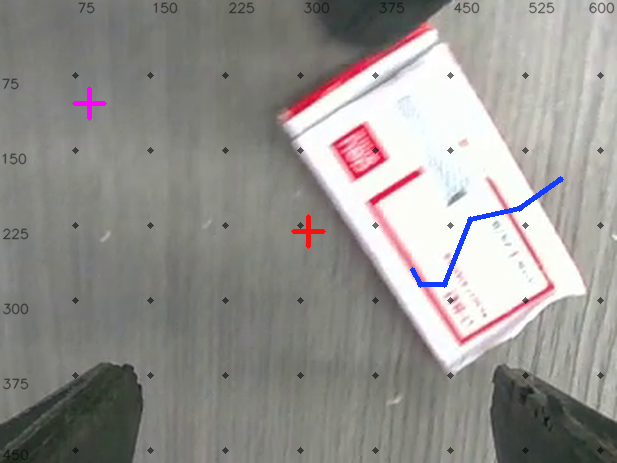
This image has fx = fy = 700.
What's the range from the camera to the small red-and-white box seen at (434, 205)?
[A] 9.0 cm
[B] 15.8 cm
[B] 15.8 cm
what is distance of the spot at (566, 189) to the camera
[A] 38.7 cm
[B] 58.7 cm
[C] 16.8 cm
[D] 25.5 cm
[C] 16.8 cm
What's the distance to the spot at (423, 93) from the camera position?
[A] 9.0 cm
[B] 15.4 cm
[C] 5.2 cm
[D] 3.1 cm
[B] 15.4 cm
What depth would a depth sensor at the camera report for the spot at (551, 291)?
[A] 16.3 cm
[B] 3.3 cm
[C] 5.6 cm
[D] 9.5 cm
[A] 16.3 cm
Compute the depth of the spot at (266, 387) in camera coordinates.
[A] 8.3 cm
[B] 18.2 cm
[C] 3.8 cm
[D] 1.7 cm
[B] 18.2 cm
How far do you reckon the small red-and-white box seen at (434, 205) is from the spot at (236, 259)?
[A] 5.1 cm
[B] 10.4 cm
[A] 5.1 cm
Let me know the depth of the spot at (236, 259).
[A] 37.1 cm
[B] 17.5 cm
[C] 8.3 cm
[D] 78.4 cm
[B] 17.5 cm
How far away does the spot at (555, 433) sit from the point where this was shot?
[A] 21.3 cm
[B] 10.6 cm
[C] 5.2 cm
[B] 10.6 cm
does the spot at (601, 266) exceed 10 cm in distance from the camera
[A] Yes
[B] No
[A] Yes
